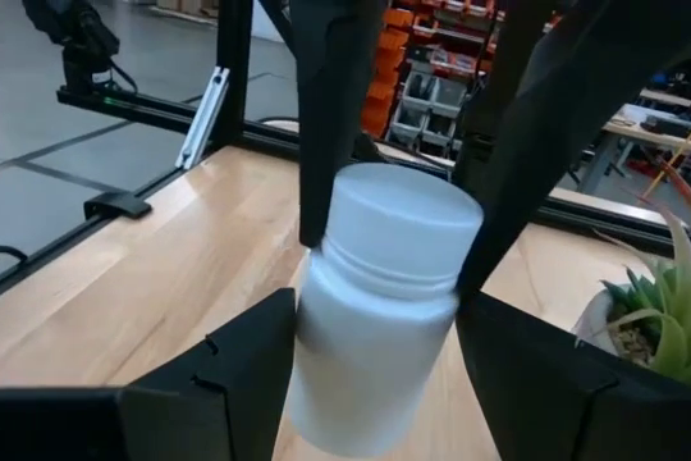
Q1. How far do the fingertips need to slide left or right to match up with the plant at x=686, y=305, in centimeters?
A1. right by 11.7

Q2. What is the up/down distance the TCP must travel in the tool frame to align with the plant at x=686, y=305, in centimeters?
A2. down by 2.1

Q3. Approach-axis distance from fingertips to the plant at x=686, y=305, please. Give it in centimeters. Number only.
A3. 3.5

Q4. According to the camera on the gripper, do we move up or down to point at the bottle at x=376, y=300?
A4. up

